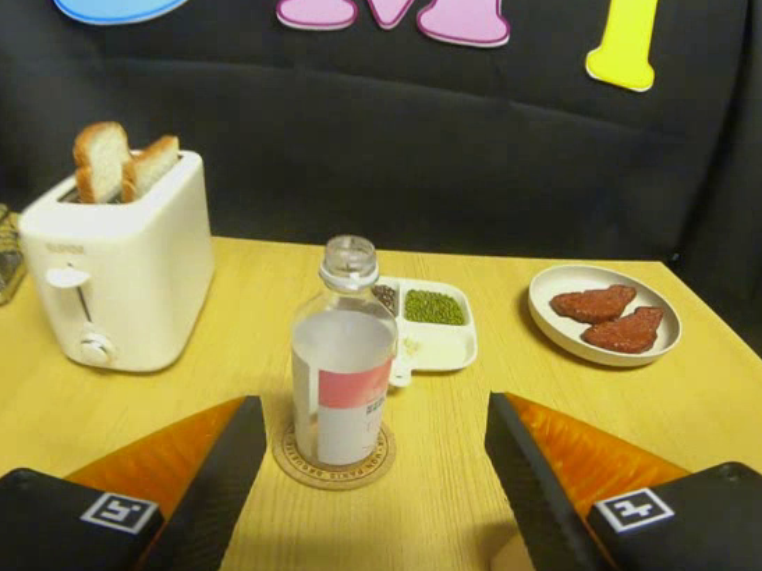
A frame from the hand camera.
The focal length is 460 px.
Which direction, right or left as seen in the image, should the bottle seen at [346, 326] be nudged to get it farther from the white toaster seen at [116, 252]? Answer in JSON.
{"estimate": "right"}
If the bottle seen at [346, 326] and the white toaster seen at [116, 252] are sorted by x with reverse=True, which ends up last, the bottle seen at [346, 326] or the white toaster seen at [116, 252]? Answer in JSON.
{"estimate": "the white toaster"}
